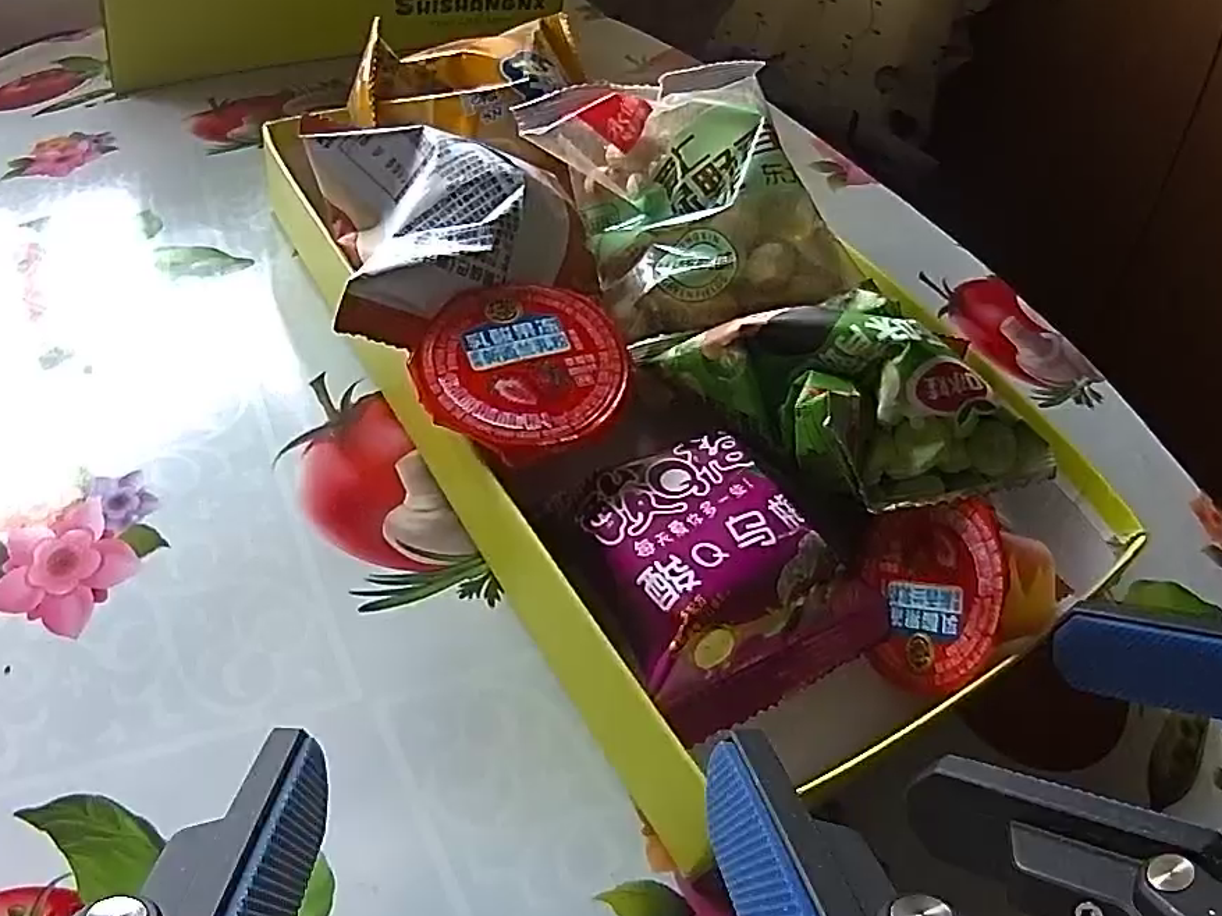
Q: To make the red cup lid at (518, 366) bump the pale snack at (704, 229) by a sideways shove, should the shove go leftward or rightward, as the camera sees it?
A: rightward
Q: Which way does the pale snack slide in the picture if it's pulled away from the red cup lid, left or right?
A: right
